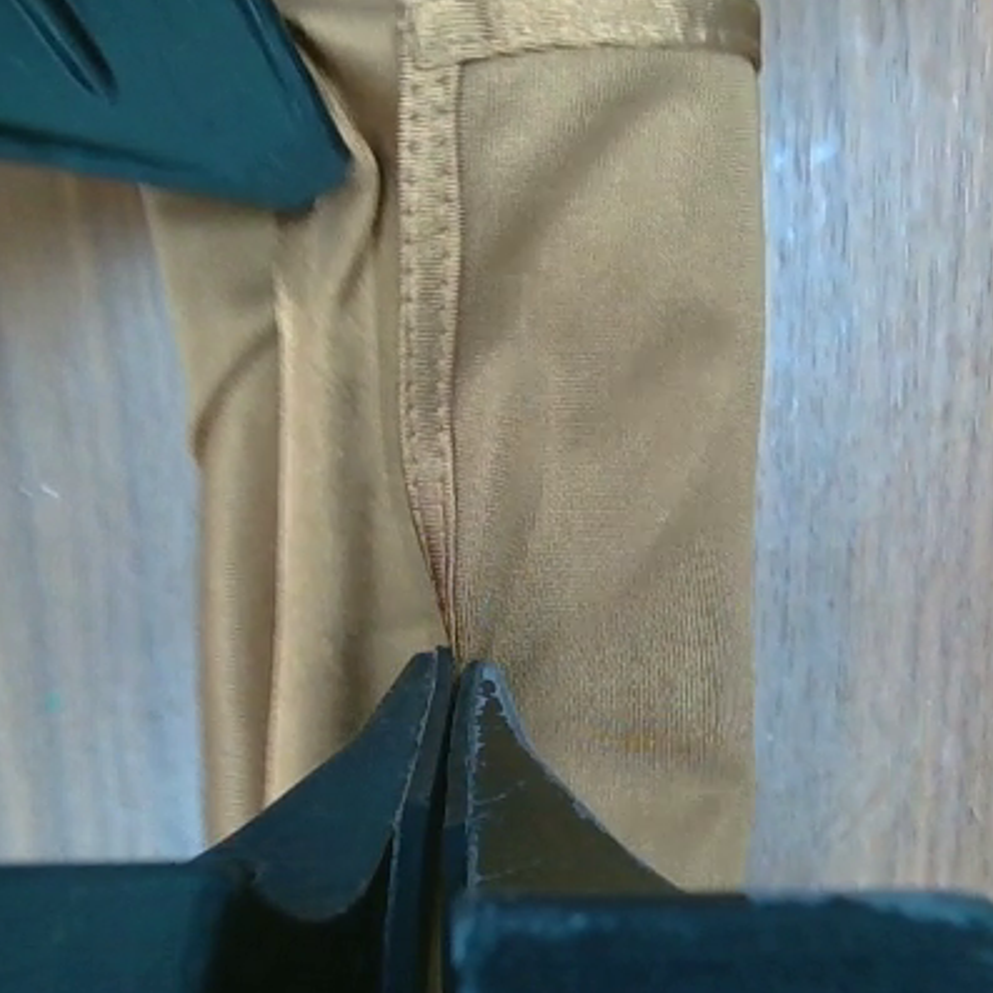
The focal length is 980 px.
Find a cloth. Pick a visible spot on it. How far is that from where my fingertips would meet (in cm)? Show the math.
Where the fingertips would meet: at (457, 682), depth ≈ 14.8 cm
Cloth: at (476, 376), depth ≈ 15.0 cm
Ahead = object depth - fingertip depth = 15.0 - 14.8 = 0.2 cm
Right of the fingertips ≈ 0.3 cm
Down from the fingertips ≈ -4.7 cm
Total distance = √(ahead² + right² + down²) = √(0.2² + 0.3² + (-4.7)²) = 4.7 cm
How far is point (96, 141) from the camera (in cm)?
12.3
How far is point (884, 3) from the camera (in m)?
0.155
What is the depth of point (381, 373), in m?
0.154
